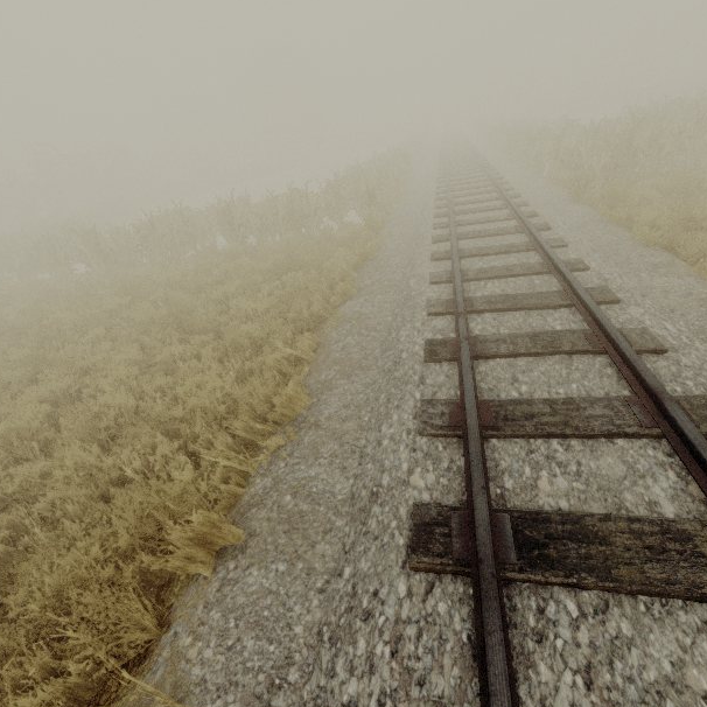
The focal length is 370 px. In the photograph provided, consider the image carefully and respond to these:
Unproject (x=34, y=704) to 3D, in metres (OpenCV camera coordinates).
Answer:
(-2.12, 2.33, 2.55)

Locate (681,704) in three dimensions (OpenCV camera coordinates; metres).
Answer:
(1.53, 1.63, 1.76)

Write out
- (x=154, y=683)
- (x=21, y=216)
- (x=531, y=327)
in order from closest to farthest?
(x=154, y=683), (x=531, y=327), (x=21, y=216)

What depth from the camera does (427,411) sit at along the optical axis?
3681mm

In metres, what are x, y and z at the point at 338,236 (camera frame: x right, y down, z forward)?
(-0.44, -3.60, 11.33)

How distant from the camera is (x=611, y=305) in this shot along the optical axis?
4.86 metres

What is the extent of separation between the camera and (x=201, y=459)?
4339 mm

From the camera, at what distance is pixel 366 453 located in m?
3.59

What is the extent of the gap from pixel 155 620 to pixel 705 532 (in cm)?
386

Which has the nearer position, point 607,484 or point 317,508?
point 607,484

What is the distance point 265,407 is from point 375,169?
17.1 meters

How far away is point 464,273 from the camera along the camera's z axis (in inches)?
255

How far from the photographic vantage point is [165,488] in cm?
355

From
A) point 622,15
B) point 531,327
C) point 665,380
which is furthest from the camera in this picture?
point 622,15

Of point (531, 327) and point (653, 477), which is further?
point (531, 327)

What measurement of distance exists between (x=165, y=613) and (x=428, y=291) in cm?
529

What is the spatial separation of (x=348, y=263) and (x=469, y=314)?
507 cm

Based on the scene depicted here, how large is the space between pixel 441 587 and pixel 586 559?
90 centimetres

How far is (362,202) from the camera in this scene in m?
15.0

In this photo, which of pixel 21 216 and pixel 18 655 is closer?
pixel 18 655

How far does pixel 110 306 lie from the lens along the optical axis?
9.53m
